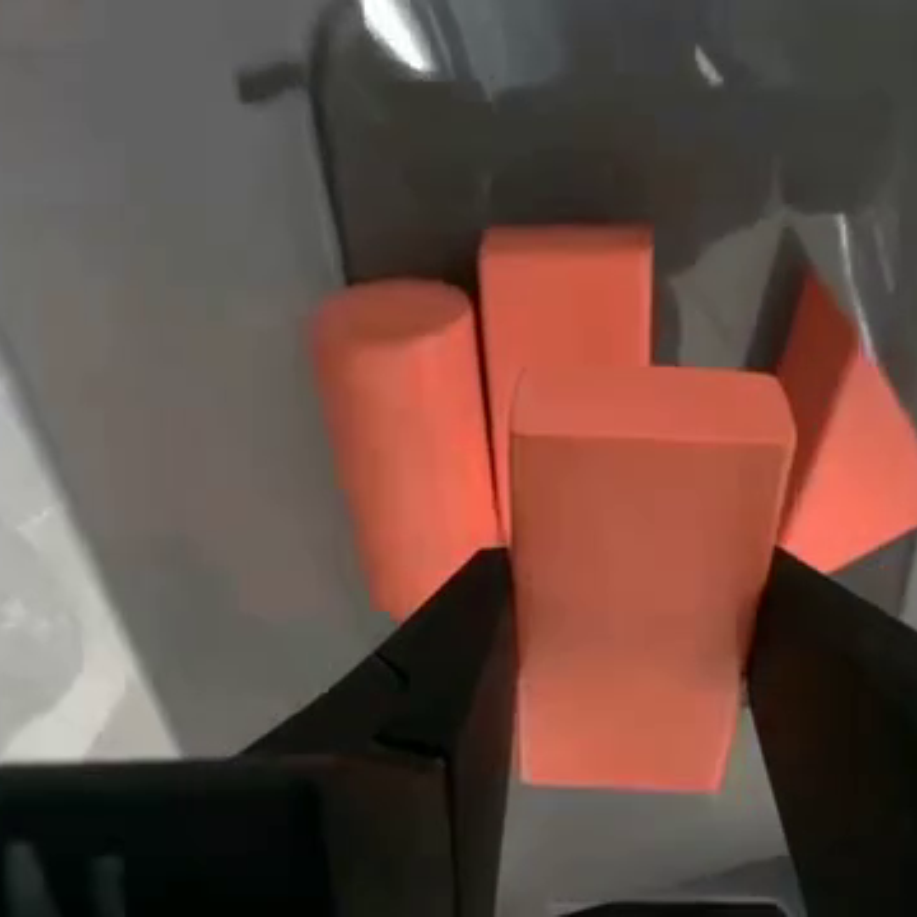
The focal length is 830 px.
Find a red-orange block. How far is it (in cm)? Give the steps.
Pixel: (396, 327)
Opposite edges: (333, 457), (485, 440)
Size in pixels = √((485 - 333)² + (457 - 440)²) = 153 px
Actual size ≈ 2.8 cm
Depth = focal length · actual size / size in pixels = 830 · 2.8 / 153 = 15.2 cm
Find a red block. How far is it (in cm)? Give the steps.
Pixel: (650, 444)
Opposite edges: (515, 579), (765, 579)
Size in pixels = 765 - 515 = 250 px
Actual size ≈ 2.8 cm
Depth = focal length · actual size / size in pixels = 830 · 2.8 / 250 = 9.3 cm
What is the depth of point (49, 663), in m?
0.225
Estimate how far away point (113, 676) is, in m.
0.227
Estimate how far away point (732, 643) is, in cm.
9.9
